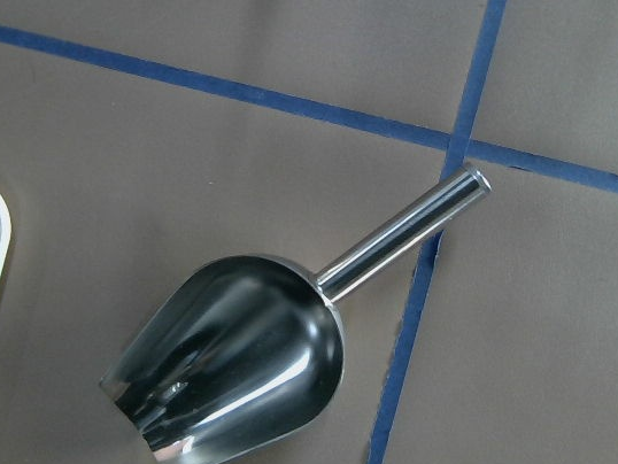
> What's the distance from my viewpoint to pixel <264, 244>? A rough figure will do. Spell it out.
thirty-one centimetres
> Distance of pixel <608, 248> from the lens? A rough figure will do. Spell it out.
thirty centimetres
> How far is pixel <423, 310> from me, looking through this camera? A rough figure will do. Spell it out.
thirty-one centimetres
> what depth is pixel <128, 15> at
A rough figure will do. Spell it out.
thirty-two centimetres
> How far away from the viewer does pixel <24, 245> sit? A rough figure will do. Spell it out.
thirty-two centimetres
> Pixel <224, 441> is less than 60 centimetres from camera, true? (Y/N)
Y
